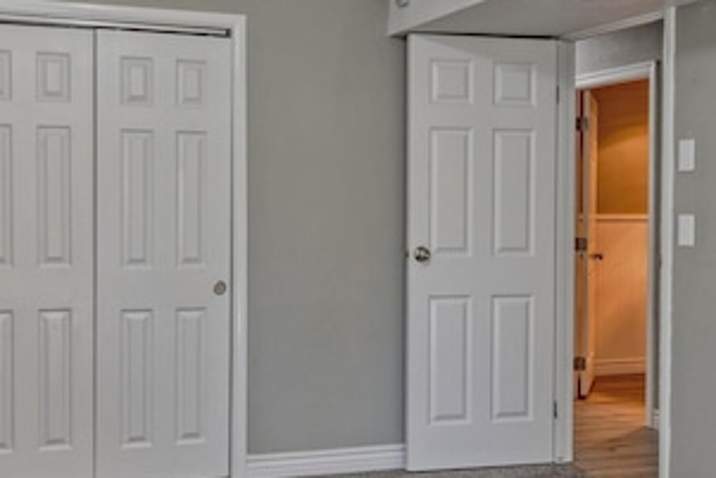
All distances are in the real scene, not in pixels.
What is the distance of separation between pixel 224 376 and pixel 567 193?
1.89 m

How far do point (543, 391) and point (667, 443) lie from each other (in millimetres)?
773

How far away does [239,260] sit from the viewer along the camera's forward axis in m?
4.10

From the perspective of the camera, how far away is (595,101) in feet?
21.8

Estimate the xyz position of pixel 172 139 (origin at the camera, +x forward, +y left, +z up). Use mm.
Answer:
(3995, 826, 443)

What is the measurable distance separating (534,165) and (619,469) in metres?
1.52

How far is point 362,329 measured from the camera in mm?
4354

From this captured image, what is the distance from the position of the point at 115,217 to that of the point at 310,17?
129cm

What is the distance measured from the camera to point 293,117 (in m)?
4.21

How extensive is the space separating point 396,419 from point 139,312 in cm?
134

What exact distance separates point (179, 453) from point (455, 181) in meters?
1.78

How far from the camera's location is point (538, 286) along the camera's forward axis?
14.8 ft

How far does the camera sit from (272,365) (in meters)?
4.18

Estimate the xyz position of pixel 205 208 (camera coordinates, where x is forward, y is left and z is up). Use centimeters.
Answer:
(407, 69, 14)

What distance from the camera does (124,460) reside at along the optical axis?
3.93 m

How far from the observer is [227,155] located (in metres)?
4.09

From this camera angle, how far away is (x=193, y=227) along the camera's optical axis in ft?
13.3

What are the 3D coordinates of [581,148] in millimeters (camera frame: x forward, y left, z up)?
(5957, -1388, 567)
